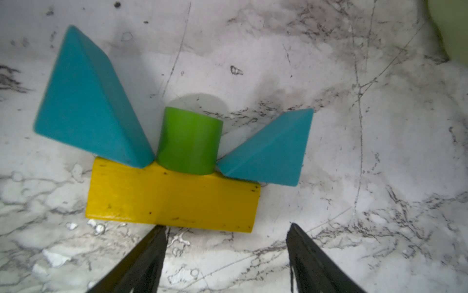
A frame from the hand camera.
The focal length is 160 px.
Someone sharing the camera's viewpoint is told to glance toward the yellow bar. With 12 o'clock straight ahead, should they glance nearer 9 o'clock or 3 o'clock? 9 o'clock
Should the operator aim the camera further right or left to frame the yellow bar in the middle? Left
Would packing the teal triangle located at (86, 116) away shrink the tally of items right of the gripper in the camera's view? No
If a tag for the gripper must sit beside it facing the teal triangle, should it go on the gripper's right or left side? Left
